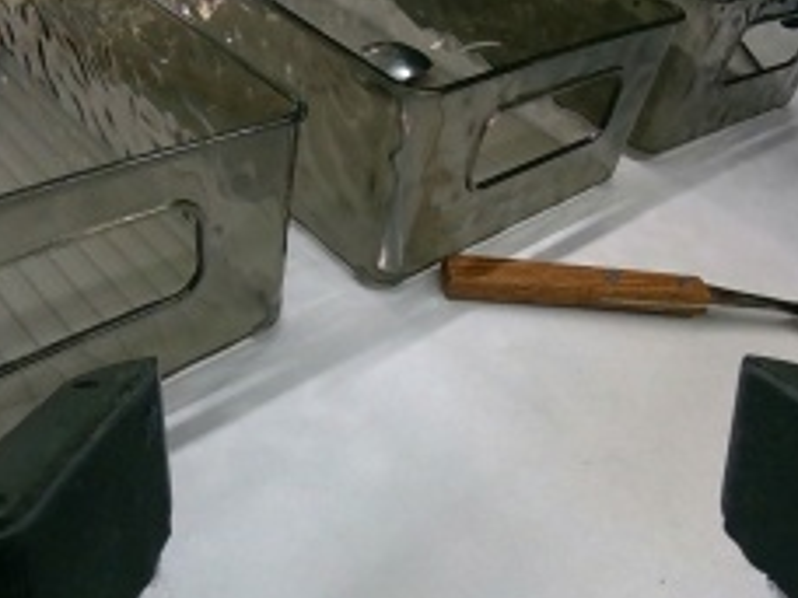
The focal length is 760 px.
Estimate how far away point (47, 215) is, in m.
0.16
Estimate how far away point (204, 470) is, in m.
0.20
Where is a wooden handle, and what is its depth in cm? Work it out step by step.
Position in the image: (495, 281)
Edges: (441, 276), (707, 295)
Size in pixels = sqrt((707 - 441)^2 + (295 - 276)^2) = 267 px
Actual size: about 9.9 cm
Distance from the camera = focal length * actual size / size in pixels = 760 * 9.9 / 267 = 28.2 cm
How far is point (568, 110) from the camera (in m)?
0.36
